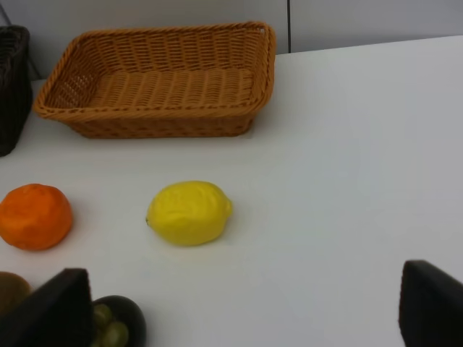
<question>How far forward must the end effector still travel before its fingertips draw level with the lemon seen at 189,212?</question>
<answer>277 millimeters more.</answer>
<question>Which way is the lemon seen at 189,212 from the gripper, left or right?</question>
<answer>Pretty sure it's left.</answer>
